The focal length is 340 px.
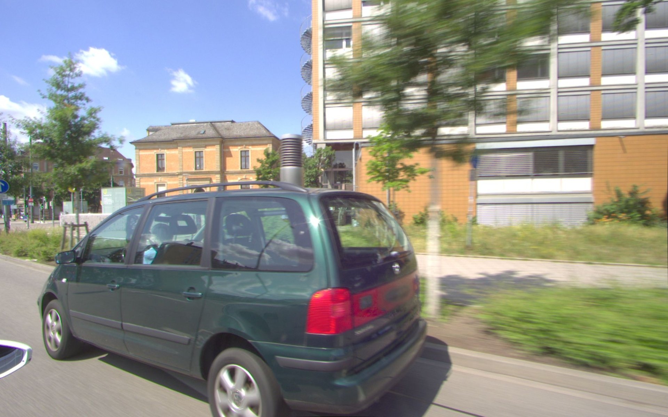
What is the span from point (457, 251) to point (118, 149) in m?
11.1

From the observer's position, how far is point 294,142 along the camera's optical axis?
44.5 feet

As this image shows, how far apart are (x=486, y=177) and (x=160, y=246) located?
62.5 feet

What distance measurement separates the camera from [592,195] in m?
17.9

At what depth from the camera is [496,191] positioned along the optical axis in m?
18.8

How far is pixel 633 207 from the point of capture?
16598 mm

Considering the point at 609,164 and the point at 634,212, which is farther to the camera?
the point at 609,164

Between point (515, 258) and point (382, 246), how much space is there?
8.76 meters

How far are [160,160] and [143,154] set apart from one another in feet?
7.67

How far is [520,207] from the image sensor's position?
18537mm

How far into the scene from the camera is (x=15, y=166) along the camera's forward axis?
58.5 ft

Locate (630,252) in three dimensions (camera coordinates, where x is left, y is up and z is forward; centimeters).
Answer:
(-774, -93, 893)

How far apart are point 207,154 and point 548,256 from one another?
44.1 metres

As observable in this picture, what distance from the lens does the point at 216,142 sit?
45.6m

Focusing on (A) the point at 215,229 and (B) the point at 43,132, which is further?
(B) the point at 43,132

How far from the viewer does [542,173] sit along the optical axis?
1853cm

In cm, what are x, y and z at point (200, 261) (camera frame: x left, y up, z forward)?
(120, -40, 305)

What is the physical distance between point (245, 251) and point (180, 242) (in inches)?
46.4

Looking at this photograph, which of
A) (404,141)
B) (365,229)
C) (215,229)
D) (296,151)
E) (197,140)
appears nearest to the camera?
(365,229)

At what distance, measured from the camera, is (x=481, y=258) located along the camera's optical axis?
9318 mm

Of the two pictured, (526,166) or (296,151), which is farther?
(526,166)

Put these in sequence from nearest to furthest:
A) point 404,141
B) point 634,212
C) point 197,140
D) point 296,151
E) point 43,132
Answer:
point 404,141
point 43,132
point 296,151
point 634,212
point 197,140

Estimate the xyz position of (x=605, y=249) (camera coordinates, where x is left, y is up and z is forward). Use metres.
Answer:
(-7.55, -0.93, 9.51)
